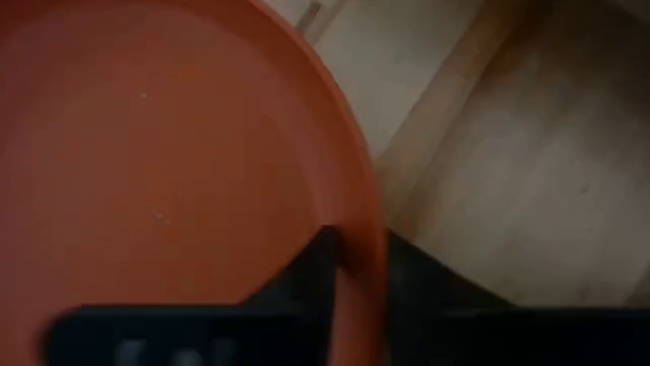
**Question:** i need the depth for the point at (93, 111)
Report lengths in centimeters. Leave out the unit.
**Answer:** 12.5

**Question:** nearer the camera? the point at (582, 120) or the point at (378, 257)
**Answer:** point at (378, 257)

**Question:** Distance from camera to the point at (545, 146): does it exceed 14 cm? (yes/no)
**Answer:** No.

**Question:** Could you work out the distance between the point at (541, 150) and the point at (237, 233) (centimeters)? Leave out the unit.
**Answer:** 11.0

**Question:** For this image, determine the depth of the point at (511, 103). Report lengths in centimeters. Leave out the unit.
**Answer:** 11.3

